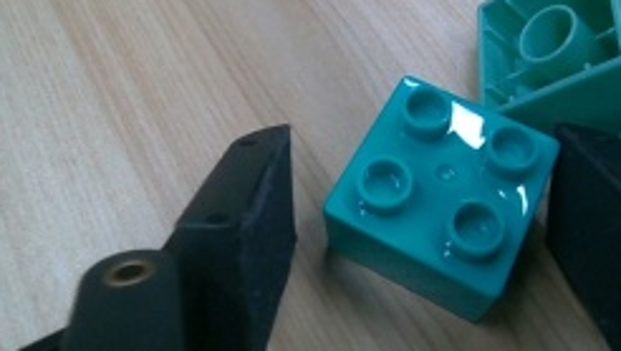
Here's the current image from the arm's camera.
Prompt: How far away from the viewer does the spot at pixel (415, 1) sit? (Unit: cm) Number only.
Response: 13.4

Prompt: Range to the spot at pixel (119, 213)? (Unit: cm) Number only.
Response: 11.6

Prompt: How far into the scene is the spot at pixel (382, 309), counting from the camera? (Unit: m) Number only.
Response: 0.103

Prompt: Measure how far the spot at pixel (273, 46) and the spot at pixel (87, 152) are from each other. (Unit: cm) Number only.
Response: 4.7

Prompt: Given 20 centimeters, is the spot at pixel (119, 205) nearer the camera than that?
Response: yep

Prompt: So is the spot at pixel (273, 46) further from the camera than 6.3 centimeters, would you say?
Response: yep

